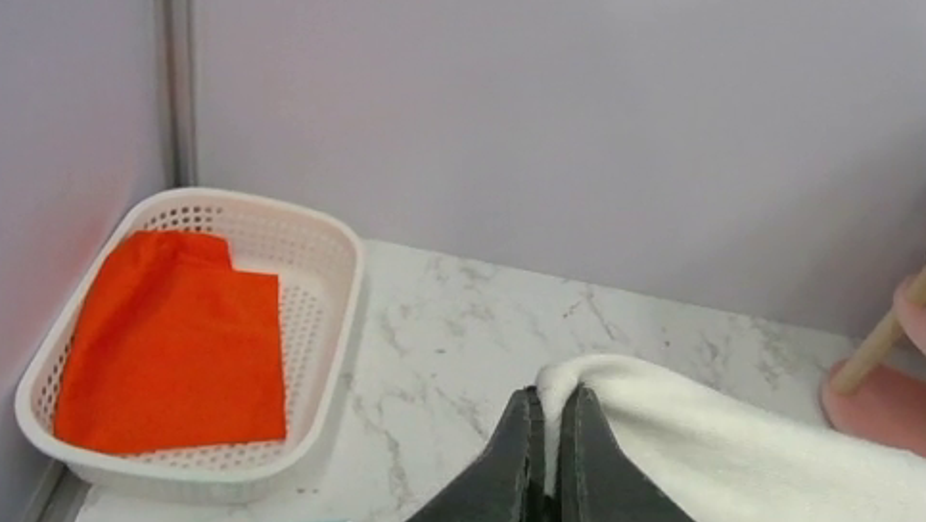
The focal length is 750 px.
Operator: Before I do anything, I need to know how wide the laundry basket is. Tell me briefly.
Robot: To fit around the laundry basket, the fingers should spread 25 cm.
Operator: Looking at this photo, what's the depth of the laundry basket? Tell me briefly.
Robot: Looking through the camera, the laundry basket is about 86 cm away.
